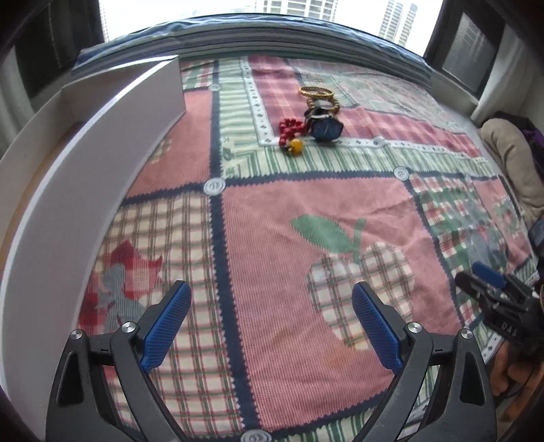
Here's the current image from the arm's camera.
The spot at (x=363, y=270) or the spot at (x=239, y=341), farther from camera?
Answer:
The spot at (x=363, y=270).
how far is it the spot at (x=286, y=388) to the spot at (x=390, y=323)
A rough figure will do. Write numbers in words.
Answer:
One hundred four millimetres.
From this vantage point, how far off is the spot at (x=259, y=88)? A rough figure will do. Write numbers in words.
Answer:
Three hundred twenty-nine millimetres.
